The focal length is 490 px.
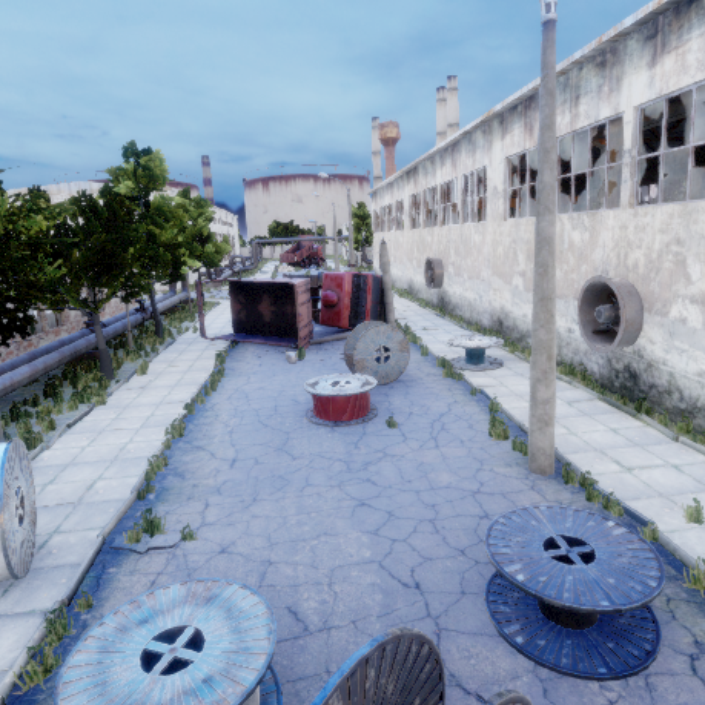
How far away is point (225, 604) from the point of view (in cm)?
583

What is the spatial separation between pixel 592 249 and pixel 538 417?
25.3ft

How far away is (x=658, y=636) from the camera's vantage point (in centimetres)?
609

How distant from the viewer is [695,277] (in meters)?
11.2

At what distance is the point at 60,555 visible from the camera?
27.5ft

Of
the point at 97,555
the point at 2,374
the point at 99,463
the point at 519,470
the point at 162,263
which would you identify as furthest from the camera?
the point at 162,263

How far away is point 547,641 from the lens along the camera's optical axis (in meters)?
6.14

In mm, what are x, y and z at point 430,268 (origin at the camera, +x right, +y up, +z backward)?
(5199, 5691, -32196)

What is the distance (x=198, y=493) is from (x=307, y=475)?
222 centimetres

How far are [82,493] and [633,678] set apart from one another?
32.3 ft

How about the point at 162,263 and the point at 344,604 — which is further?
the point at 162,263

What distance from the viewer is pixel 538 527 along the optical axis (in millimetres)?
6925

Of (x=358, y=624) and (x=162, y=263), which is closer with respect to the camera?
(x=358, y=624)

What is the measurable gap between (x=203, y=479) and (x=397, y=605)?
17.8 feet

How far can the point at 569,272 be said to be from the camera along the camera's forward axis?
53.8 feet

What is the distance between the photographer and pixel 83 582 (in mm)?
7689

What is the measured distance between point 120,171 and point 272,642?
24.2 metres

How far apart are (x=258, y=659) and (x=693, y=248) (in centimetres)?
1201

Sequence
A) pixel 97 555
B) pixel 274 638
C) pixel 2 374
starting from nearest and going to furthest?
1. pixel 274 638
2. pixel 97 555
3. pixel 2 374

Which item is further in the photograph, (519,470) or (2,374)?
(2,374)

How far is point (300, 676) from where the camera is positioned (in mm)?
5905

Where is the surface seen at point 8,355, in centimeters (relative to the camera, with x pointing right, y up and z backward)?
(-1430, -5, -2065)

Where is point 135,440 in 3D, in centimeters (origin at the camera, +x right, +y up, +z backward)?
(-564, -223, -1305)
